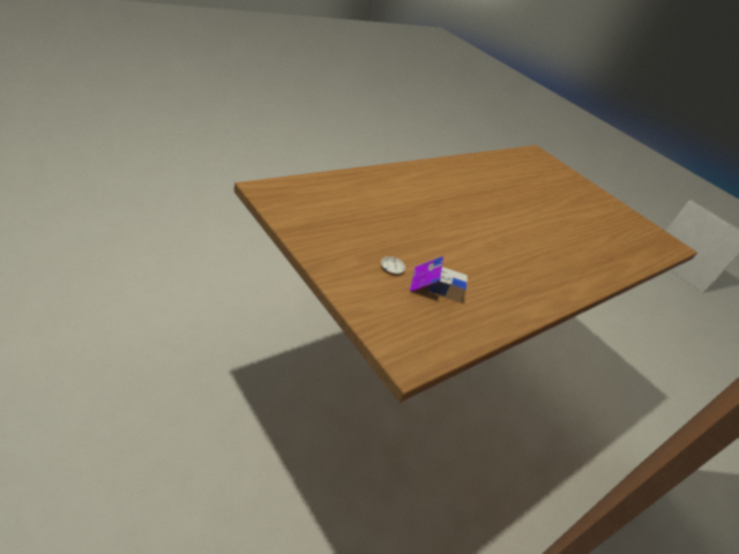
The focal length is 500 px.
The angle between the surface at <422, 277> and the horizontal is 47 deg.
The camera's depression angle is 39 deg.
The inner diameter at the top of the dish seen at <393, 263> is 5.3 centimetres.
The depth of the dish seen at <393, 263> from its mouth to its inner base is 0.7 centimetres.
